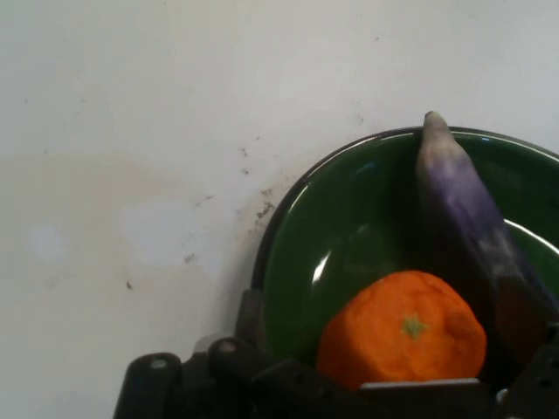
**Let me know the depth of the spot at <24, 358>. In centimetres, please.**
Looks like 21.7 cm.

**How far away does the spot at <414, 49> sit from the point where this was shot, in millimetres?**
Its depth is about 375 mm.

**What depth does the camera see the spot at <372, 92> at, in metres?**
0.343 m, roughly.

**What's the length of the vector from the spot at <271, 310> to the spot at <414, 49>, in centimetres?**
It comes to 24.2 cm.

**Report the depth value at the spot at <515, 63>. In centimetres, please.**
Roughly 38.6 cm.

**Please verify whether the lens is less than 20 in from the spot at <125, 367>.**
Yes

